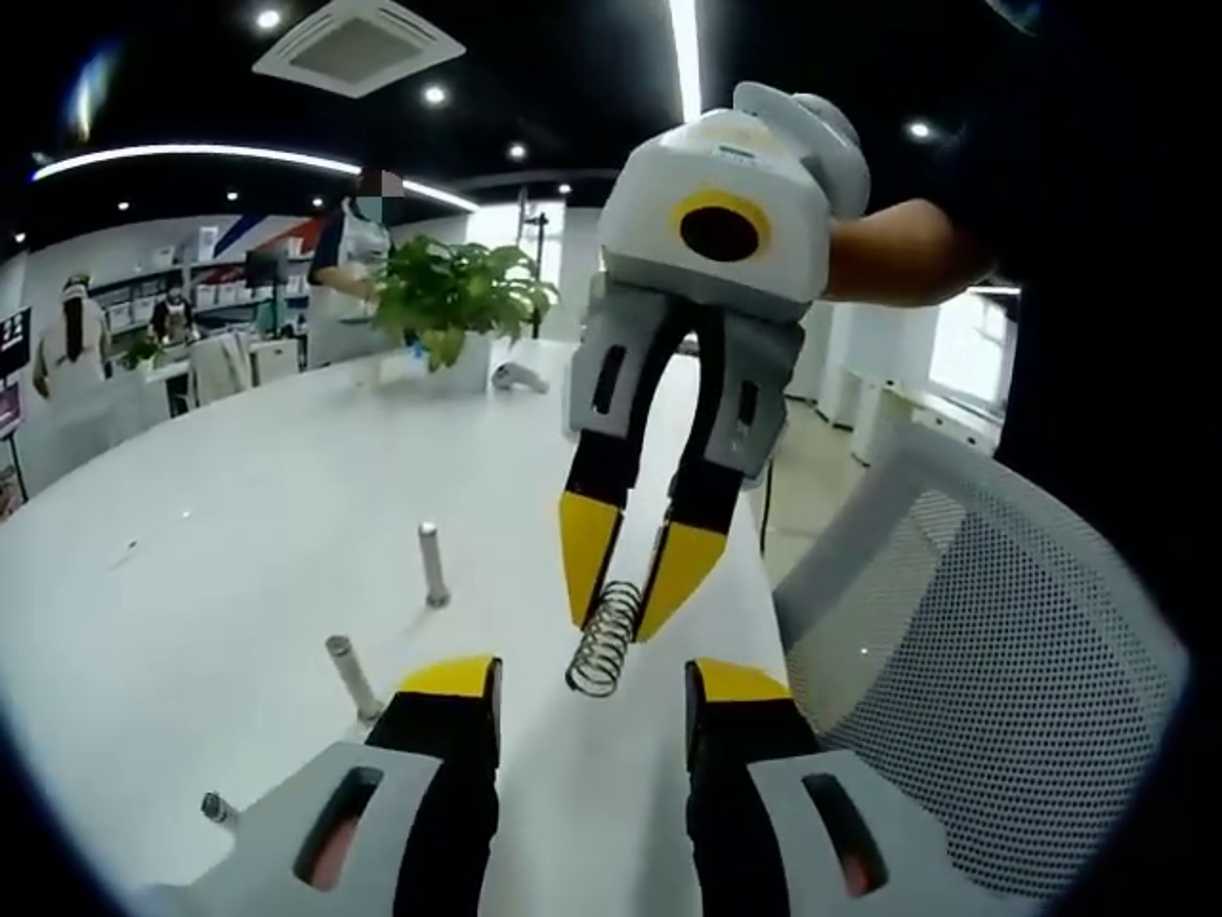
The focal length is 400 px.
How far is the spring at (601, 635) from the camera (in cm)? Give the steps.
Actual size ≈ 1.6 cm
Edge pixels: (585, 629), (628, 647)
Size in pixels = √((628 − 585)² + (647 − 629)²) = 47 px
Distance from the camera = focal length × actual size ÷ size in pixels = 400 × 1.6 ÷ 47 = 13.6 cm
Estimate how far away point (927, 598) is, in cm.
17.0
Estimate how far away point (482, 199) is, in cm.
414.3
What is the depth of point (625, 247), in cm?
11.4
